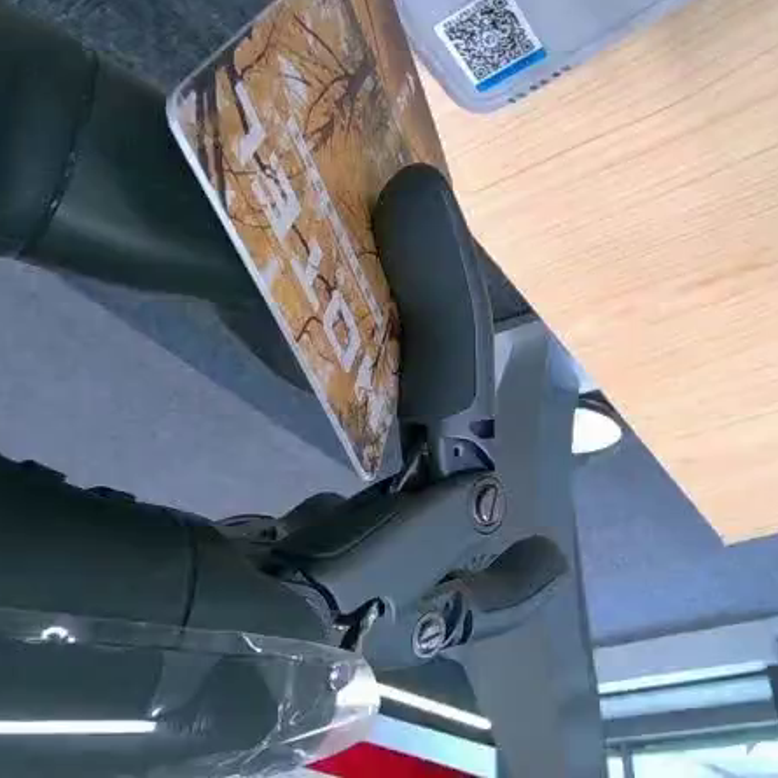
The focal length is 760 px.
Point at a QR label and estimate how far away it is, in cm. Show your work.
Pixel: (493, 35)
Edges: (467, 3), (511, 74)
Size in pixels = sqrt((511 - 467)**2 + (74 - 3)**2) = 84 px
Real size ~ 2.3 cm
Distance from the camera = focal length * real size / size in pixels = 760 * 2.3 / 84 = 20.8 cm
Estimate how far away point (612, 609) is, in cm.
303.5
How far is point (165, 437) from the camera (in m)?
1.967
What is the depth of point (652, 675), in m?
3.635
